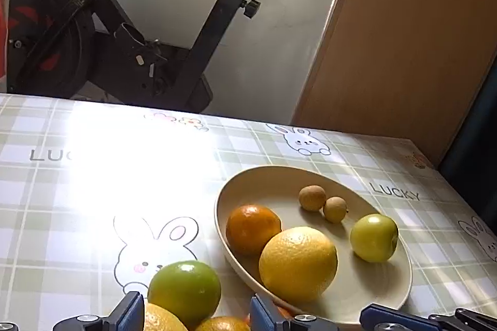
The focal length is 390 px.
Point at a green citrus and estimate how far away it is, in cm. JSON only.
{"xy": [185, 288], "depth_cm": 23.4}
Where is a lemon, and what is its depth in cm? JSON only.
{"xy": [298, 264], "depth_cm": 25.9}
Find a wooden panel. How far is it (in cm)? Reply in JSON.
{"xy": [425, 15], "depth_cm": 51.7}
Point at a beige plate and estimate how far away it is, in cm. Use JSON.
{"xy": [385, 290], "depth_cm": 31.2}
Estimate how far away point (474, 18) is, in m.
0.482
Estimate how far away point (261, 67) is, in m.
1.369
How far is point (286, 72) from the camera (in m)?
1.367
